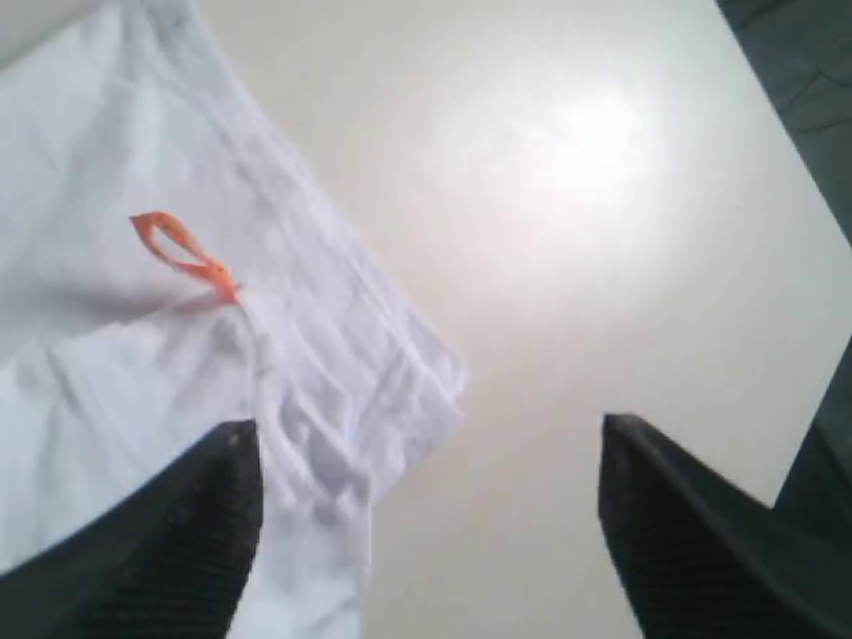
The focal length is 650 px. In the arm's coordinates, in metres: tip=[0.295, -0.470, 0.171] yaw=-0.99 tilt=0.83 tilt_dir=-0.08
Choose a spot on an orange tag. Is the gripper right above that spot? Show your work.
Orange tag: pixel (180, 252)
Spot straight below the gripper: (172, 466)
Error right in the image ≈ -0.006 m
Error up in the image ≈ 0.091 m
Image right, in the arm's axes = (cos(yaw), sin(yaw)) = (cos(-0.99), sin(-0.99)) = (0.549, -0.836)
Image up, in the arm's axes = (-sin(yaw), cos(yaw)) = (0.836, 0.549)
Move = error right · image right + error up · image up = -0.006 · (0.549, -0.836) + 0.091 · (0.836, 0.549) = (0.073, 0.055) m
Target = tip + move = (0.295, -0.470) + (0.073, 0.055) = (0.368, -0.415) m
Distance to move = √(0.073² + 0.055²) = 0.091 m
Lined up (within 0.02 m)? 0.091 ≥ 0.02, so no
